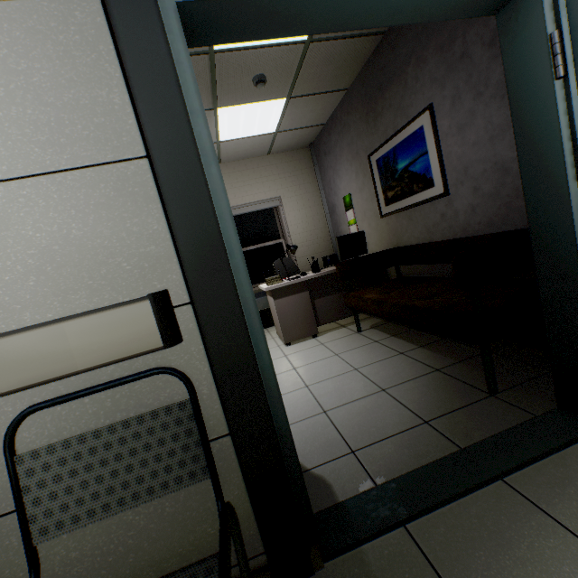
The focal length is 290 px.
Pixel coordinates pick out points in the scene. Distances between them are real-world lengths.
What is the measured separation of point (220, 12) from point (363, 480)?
6.83 feet

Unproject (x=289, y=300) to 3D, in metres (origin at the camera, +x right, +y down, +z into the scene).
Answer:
(0.01, 0.15, 3.95)

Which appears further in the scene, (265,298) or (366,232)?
(265,298)

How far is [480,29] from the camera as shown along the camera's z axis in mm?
2215

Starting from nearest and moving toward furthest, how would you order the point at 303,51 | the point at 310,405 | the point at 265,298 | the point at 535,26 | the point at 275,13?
the point at 275,13
the point at 535,26
the point at 310,405
the point at 303,51
the point at 265,298

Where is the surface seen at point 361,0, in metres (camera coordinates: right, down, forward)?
(0.28, -1.09, 1.09)

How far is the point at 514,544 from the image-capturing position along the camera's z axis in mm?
1041

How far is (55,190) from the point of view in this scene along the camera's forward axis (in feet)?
2.89

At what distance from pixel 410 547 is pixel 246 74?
414 centimetres

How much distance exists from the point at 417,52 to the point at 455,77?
593mm

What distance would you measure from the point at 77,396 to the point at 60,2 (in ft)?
3.84

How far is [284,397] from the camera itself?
256 centimetres

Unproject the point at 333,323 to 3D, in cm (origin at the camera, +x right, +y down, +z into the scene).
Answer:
(71, 55, 456)

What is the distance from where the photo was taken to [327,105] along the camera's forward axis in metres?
4.45

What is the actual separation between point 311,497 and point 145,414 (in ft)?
3.39

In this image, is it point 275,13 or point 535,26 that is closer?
point 275,13

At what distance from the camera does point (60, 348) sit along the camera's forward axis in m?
0.86

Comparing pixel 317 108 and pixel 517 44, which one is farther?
pixel 317 108

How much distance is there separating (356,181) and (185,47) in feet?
13.2

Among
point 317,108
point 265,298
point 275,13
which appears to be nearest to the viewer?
point 275,13

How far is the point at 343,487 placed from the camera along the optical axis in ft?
4.82

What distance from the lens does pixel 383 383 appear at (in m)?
2.38

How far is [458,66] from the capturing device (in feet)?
8.07
